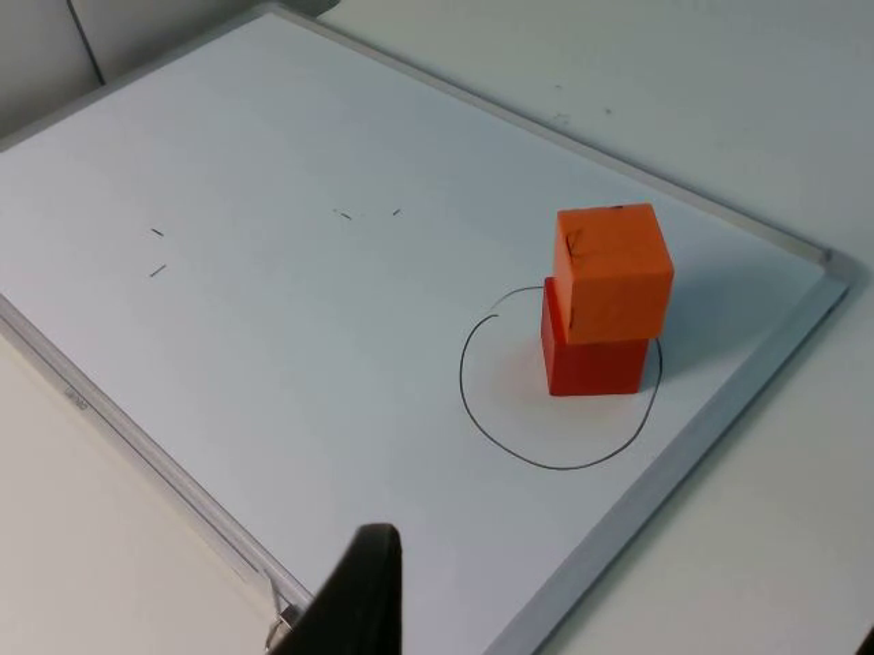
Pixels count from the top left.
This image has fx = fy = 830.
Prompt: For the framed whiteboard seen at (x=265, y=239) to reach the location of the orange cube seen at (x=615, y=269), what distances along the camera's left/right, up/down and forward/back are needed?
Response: right 211 millimeters / down 37 millimeters / back 181 millimeters

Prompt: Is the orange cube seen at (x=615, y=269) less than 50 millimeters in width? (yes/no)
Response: no

